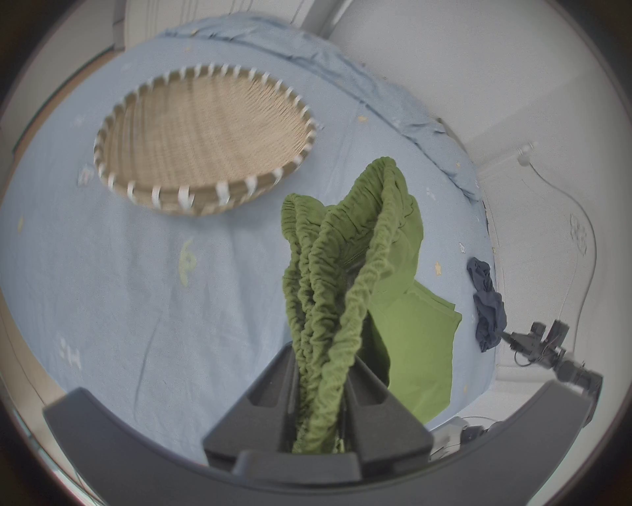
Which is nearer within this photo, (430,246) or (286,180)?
(286,180)

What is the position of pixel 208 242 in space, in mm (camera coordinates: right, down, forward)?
(-129, -13, 185)

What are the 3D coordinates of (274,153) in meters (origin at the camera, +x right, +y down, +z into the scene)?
(-0.060, -0.147, 0.226)

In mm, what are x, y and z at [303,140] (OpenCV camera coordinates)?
(-15, -144, 194)

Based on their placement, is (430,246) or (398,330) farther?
(430,246)

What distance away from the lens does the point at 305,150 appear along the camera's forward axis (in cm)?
18.1

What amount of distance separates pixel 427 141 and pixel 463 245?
0.415 m

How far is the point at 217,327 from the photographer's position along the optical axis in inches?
6.68

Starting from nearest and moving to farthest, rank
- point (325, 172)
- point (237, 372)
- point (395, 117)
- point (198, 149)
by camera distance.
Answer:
1. point (237, 372)
2. point (198, 149)
3. point (325, 172)
4. point (395, 117)

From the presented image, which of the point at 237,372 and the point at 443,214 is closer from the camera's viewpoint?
the point at 237,372

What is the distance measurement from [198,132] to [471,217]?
1.018 metres

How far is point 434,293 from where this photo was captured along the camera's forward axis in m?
0.348

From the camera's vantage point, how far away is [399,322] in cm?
24.9

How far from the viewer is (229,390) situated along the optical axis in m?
0.155

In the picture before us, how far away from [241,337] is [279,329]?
4.7cm

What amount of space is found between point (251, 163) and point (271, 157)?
0.030 m

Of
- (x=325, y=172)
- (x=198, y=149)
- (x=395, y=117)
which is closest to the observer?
(x=198, y=149)

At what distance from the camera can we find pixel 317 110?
0.326m

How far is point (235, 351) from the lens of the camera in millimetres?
171

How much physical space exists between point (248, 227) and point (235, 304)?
9.7cm

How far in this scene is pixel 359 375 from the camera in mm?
60

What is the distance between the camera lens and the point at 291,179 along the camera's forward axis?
24.8cm

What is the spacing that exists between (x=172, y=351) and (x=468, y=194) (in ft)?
3.675
